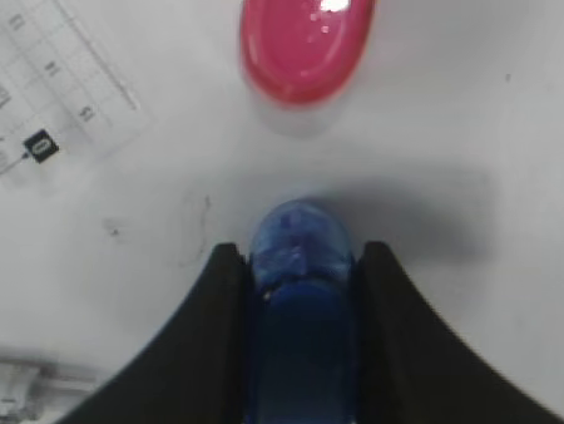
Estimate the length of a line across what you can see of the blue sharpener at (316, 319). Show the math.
Physical span ≈ 1.7 cm
Edges: (250, 318), (354, 321)
Span in pixels = √((354 − 250)² + (321 − 318)²) = 104 px
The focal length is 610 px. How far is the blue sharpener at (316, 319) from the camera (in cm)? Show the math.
Depth = focal length × physical span / span in pixels = 610 × 1.7 / 104 = 10.0 cm
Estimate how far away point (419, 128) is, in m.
0.128
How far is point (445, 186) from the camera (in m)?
0.130
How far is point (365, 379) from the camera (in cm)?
9.5
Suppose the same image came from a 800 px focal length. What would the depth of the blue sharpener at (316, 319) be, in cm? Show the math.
Depth = focal length × physical span / span in pixels = 800 × 1.7 / 104 = 13.1 cm
